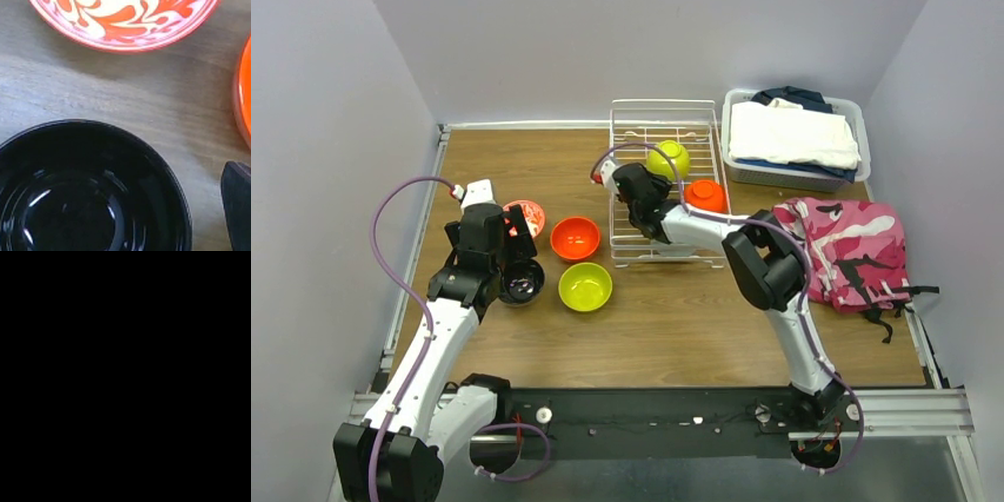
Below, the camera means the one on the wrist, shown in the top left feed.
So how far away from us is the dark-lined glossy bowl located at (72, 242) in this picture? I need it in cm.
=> It's 28.3 centimeters away.
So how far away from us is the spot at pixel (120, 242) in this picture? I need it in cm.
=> It's 28.4 centimeters away.
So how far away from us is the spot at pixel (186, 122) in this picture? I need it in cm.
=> It's 31.5 centimeters away.
